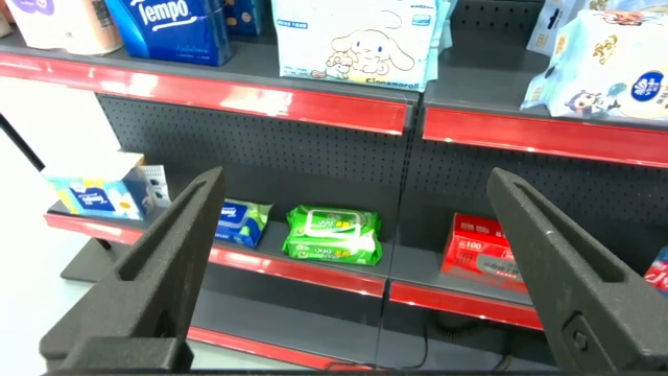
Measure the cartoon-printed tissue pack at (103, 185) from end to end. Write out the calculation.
True size ≈ 19.8 cm
Edges: (51, 185), (146, 185)
Size in the image = 146 - 51 = 95 px
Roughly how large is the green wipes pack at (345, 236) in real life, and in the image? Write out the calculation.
True size ≈ 17.8 cm
Edges: (291, 231), (377, 239)
Size in the image = √((377 - 291)² + (239 - 231)²) = 86 px
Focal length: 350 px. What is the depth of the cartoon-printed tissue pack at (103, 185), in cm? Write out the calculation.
Distance = focal length · true size / size in the image = 350 · 19.8 / 95 = 72.9 cm
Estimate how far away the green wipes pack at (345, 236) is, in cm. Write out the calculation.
Distance = focal length · true size / size in the image = 350 · 17.8 / 86 = 72.4 cm
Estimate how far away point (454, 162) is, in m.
0.690
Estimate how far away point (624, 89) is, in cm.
38.0
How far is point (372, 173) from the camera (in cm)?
75.2
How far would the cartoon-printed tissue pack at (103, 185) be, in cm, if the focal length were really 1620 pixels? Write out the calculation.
Distance = focal length · true size / size in the image = 1620 · 19.8 / 95 = 337.6 cm
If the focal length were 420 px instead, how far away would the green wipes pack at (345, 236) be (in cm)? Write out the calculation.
Distance = focal length · true size / size in the image = 420 · 17.8 / 86 = 86.9 cm
